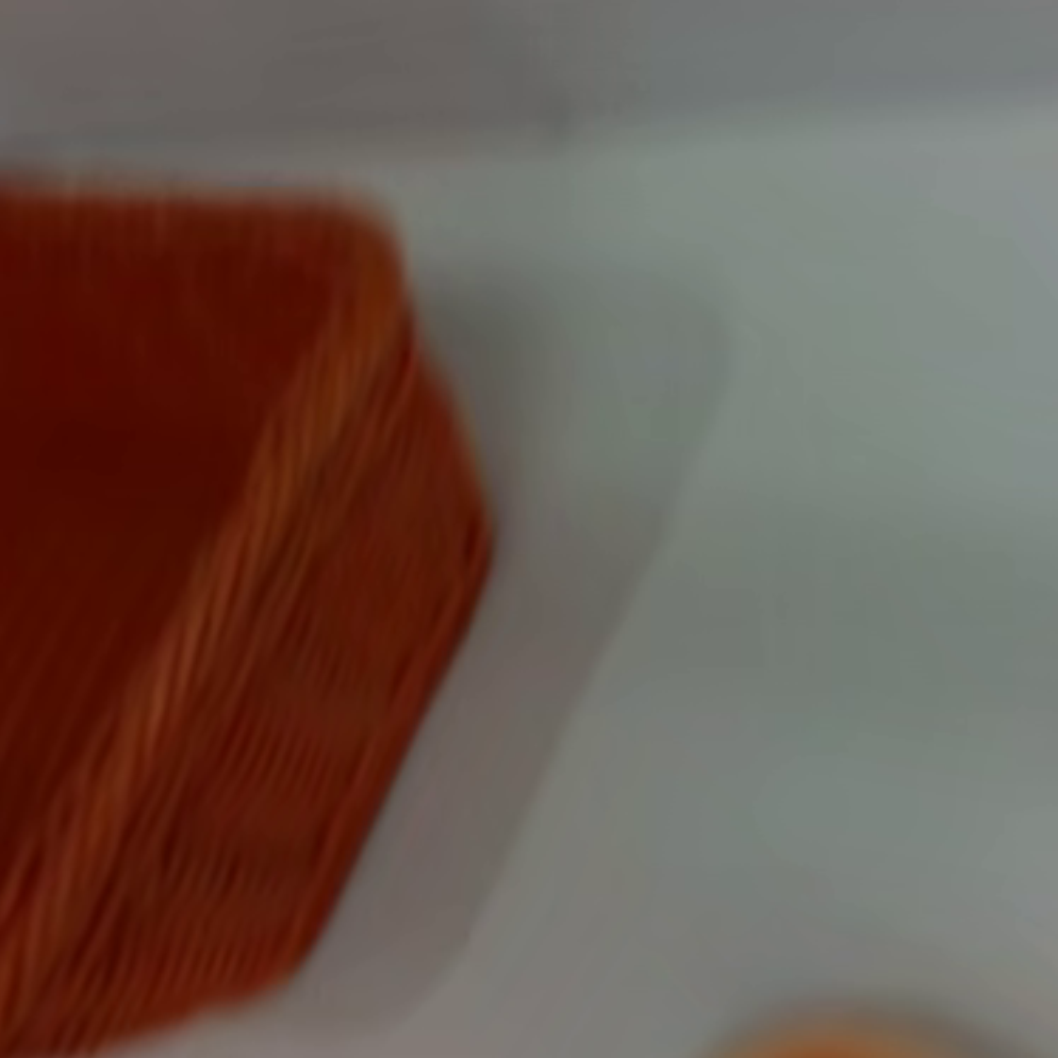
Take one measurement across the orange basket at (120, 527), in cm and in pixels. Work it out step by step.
True span ≈ 19.2 cm
Opposite edges: (117, 196), (117, 1036)
Apparent span = 1036 - 196 = 840 px
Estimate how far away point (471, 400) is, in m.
0.495
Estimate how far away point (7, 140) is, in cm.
63.1
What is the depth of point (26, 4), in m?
0.539
